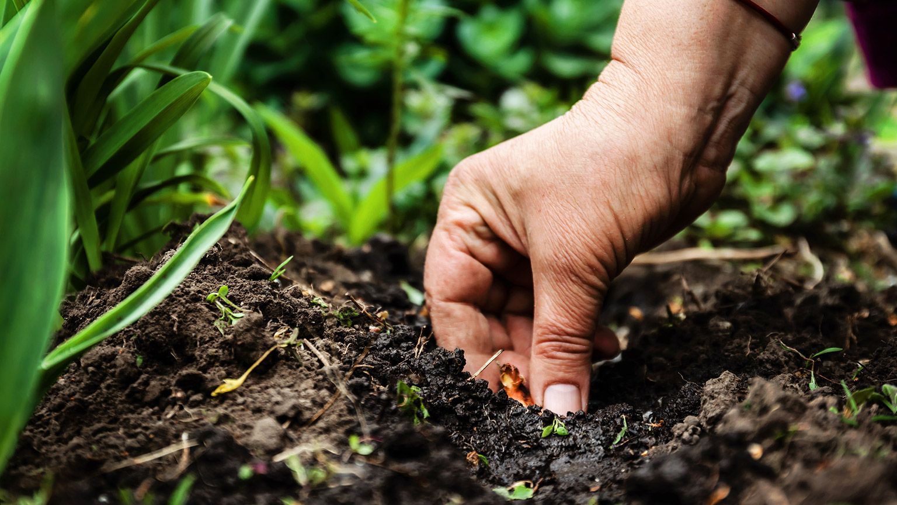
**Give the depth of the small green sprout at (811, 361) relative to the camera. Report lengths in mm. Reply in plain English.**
Around 281 mm.

